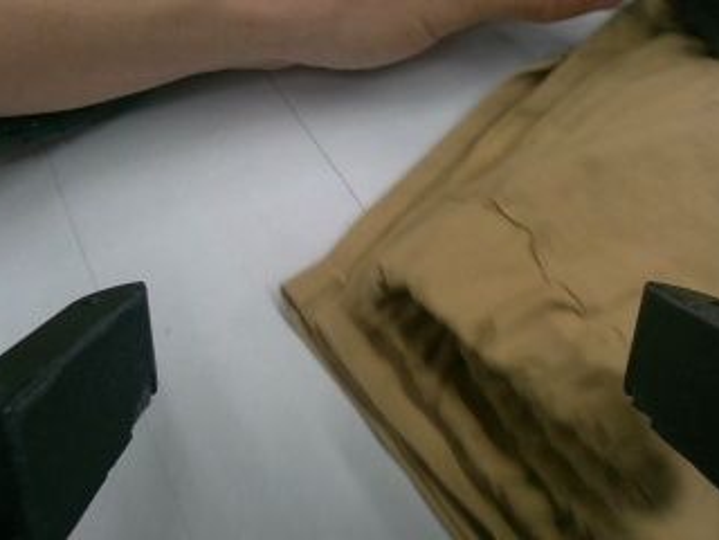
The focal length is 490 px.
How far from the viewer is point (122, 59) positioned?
154mm

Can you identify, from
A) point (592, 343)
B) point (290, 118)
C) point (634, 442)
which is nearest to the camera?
point (634, 442)

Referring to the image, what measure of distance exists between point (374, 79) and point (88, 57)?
104 mm

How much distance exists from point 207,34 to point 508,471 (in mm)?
156

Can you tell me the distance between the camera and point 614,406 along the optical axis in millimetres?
98

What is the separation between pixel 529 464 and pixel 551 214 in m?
0.07

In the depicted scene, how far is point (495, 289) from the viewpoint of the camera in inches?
4.56

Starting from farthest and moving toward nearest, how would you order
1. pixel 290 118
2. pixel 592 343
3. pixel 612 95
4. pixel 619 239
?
pixel 290 118 → pixel 612 95 → pixel 619 239 → pixel 592 343

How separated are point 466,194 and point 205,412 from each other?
0.320ft

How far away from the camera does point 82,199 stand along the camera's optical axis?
0.17 metres

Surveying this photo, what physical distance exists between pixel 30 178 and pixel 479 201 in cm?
16.3

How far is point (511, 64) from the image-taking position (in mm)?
202

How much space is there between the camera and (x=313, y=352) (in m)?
0.15

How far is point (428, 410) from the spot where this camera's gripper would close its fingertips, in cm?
3.8

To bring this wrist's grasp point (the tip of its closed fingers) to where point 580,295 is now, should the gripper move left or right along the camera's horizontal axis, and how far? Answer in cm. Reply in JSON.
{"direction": "right", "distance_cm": 4.9}

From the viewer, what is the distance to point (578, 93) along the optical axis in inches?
6.67

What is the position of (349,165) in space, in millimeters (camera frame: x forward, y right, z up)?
(180, -4, 38)

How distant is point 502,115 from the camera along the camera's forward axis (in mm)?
179

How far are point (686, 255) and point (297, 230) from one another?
0.12 m

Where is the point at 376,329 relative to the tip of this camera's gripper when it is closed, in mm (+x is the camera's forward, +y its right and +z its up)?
(26, 0, -10)

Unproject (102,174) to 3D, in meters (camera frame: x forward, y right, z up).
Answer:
(0.179, -0.096, 0.036)

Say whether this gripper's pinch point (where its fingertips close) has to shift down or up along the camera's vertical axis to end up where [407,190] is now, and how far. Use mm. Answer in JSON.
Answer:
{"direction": "up", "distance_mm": 34}

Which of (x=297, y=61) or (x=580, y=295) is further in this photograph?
(x=297, y=61)

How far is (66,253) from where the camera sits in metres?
0.16

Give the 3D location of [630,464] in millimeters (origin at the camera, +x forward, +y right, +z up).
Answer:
(89, 48, -35)

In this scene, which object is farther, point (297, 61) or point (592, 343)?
point (297, 61)

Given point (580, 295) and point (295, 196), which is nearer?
point (580, 295)
